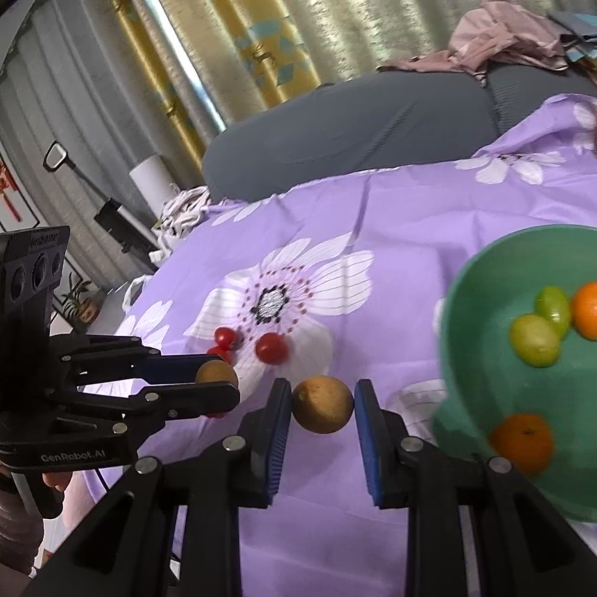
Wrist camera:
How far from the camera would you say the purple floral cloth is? 0.306 m
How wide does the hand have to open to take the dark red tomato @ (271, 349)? 0.033 m
